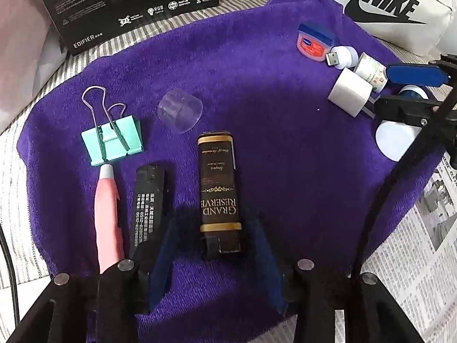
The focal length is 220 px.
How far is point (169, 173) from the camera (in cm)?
14.3
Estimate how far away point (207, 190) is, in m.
0.13
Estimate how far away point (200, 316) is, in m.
0.11
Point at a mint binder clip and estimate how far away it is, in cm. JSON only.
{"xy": [111, 140], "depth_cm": 14.2}
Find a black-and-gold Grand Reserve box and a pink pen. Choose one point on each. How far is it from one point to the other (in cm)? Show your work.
Black-and-gold Grand Reserve box: at (218, 189), depth ≈ 12.7 cm
Pink pen: at (108, 218), depth ≈ 12.1 cm
Gap across the image ≈ 6.9 cm
Depth gap = 12.7 − 12.1 = 0.6 cm
Straight-line distance = √(gap across the image² + depth gap²) = √(6.9² + 0.6²) = 6.9 cm
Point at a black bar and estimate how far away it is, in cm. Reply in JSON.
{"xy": [148, 204], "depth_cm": 12.4}
